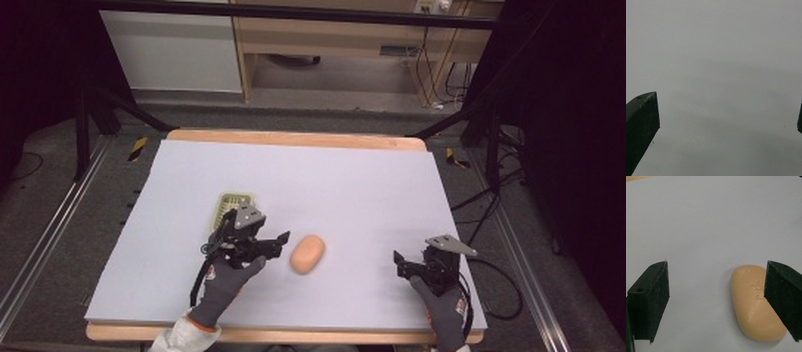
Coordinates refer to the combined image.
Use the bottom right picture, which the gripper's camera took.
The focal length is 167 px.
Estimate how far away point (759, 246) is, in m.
0.26
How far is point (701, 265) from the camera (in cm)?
23.1
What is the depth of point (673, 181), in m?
0.36
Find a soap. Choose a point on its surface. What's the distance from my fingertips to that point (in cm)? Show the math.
Where the fingertips would meet: at (713, 274), depth ≈ 11.4 cm
Soap: at (755, 304), depth ≈ 17.4 cm
Ahead = object depth - fingertip depth = 17.4 - 11.4 = 6.0 cm
Right of the fingertips ≈ 4.9 cm
Down from the fingertips ≈ 3.5 cm
Total distance = √(ahead² + right² + down²) = √(6.0² + 4.9² + 3.5²) = 8.5 cm
